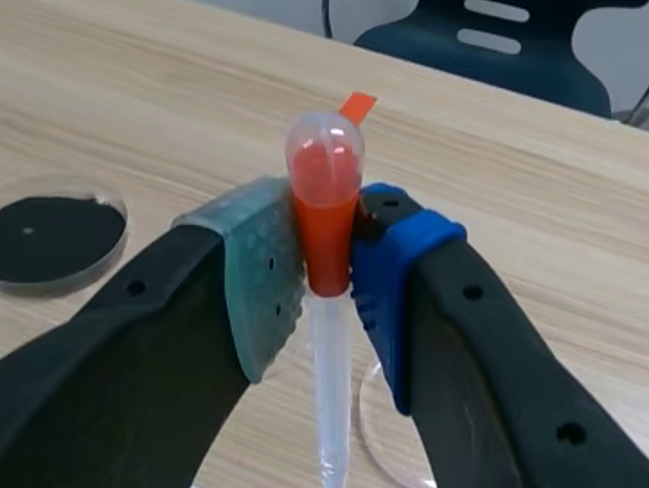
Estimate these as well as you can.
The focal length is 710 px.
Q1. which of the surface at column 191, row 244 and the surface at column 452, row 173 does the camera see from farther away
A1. The surface at column 452, row 173 is deeper.

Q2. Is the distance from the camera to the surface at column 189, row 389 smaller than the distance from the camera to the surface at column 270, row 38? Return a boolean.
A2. True

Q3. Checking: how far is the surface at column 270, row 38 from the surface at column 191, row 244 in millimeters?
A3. Looks like 534 mm.

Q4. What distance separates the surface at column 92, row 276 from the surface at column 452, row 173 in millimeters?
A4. I get 240 mm.

